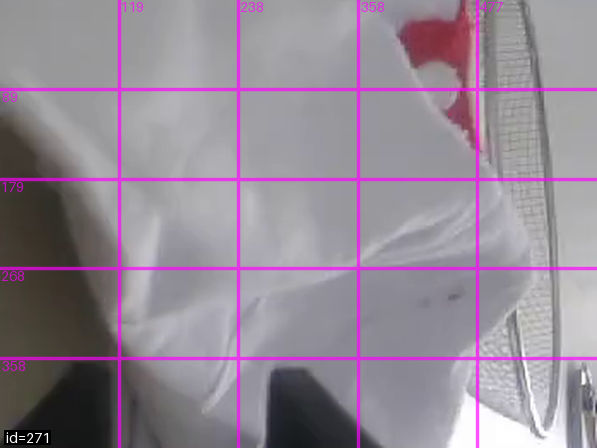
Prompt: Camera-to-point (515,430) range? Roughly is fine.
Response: 838 millimetres

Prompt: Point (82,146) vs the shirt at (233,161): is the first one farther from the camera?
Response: no

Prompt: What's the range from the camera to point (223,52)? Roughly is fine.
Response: 165 millimetres

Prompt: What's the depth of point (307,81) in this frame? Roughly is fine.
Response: 187 millimetres

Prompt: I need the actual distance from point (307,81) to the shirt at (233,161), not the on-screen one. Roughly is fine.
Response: 34 millimetres

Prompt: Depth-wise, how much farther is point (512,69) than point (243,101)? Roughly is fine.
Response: 469 millimetres

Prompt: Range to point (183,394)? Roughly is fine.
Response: 194 millimetres

